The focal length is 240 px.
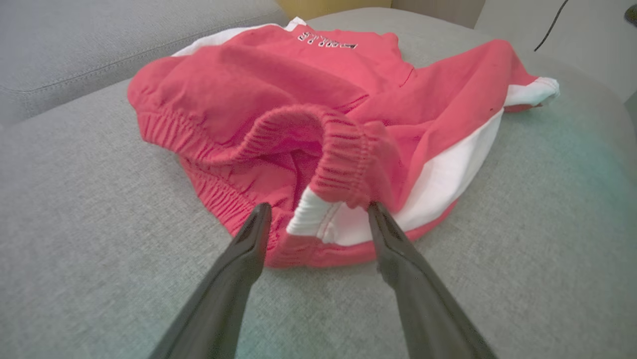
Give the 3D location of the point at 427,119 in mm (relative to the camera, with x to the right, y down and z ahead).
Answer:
(74, -48, 164)

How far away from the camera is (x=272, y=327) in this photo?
0.10 metres

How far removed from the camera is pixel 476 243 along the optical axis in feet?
0.43

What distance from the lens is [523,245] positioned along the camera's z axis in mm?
135

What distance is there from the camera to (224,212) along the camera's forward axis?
0.12 meters

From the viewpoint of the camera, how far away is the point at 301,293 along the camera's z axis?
0.11 m

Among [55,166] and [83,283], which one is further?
[55,166]

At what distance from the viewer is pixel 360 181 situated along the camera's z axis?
0.300ft

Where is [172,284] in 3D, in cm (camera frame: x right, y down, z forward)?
(-6.4, 4.2, 10.6)

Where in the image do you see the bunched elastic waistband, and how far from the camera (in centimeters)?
(344, 159), 8.6 centimeters

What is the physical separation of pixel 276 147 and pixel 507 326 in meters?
0.14

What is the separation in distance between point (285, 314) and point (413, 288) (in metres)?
0.06

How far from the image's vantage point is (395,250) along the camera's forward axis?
80 millimetres

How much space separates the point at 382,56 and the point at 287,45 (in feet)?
0.30

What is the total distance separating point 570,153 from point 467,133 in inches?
5.52

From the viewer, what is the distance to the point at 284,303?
4.13 inches

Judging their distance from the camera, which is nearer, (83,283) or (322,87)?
(83,283)

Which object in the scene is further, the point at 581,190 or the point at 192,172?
the point at 581,190
